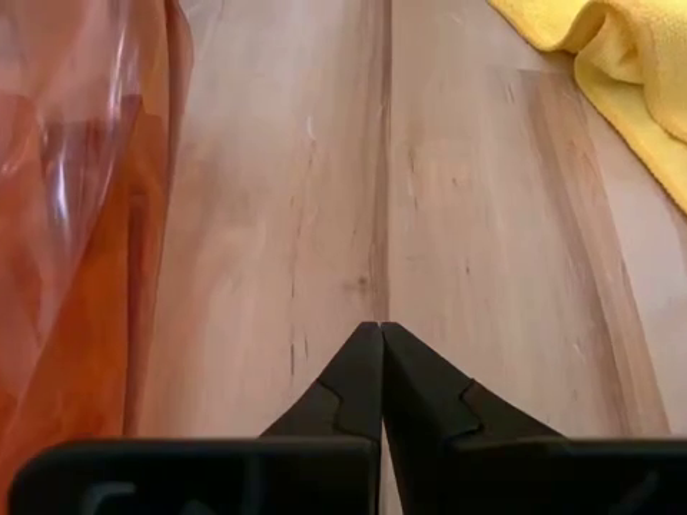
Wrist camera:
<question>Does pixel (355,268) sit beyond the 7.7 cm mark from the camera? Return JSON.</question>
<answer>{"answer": true}</answer>
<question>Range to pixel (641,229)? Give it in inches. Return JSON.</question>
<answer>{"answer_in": 7.4}</answer>
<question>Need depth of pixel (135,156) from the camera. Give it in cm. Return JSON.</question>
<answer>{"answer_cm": 17.0}</answer>
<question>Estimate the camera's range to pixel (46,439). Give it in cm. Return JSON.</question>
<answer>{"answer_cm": 12.8}</answer>
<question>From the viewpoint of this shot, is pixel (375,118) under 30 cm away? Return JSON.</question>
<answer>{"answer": true}</answer>
